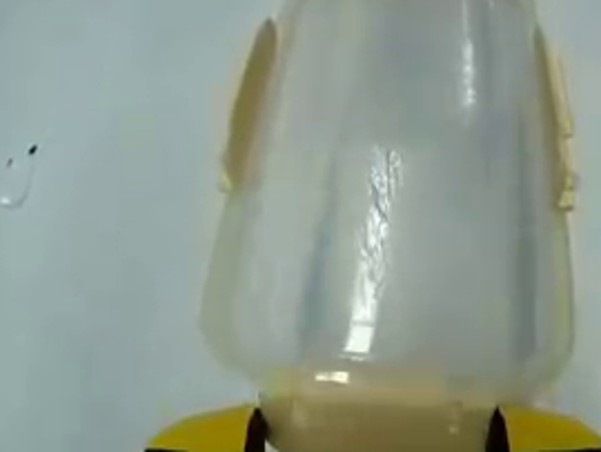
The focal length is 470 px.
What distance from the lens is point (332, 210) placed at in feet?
0.504

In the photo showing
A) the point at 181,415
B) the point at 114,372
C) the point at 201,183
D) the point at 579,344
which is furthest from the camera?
the point at 201,183

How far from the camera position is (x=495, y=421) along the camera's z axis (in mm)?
99

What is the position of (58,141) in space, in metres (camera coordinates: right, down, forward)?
(-0.216, -0.068, 0.372)

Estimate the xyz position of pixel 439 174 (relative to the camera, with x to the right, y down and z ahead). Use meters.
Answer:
(0.045, -0.017, 0.150)

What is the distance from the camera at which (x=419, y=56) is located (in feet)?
0.551

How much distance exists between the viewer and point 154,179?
311 mm

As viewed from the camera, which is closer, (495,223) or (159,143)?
(495,223)

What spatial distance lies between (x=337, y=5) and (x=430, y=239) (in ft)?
0.359

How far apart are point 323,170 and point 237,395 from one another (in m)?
0.136

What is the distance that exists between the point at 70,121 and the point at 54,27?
0.651 ft

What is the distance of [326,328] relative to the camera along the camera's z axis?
14.1 centimetres

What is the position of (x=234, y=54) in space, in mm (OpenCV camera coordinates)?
(-53, -127, 337)

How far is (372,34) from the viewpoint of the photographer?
0.176m

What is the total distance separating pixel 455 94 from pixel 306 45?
6.4 centimetres

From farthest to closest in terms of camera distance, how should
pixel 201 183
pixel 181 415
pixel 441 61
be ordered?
pixel 201 183, pixel 181 415, pixel 441 61

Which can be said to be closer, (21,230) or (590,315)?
(590,315)

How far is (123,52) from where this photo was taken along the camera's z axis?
39.3cm

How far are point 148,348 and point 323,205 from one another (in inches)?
6.51

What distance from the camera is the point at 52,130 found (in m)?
0.384

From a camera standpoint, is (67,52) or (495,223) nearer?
(495,223)

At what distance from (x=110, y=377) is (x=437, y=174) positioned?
8.94 inches

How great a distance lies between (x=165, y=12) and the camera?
39.9 centimetres
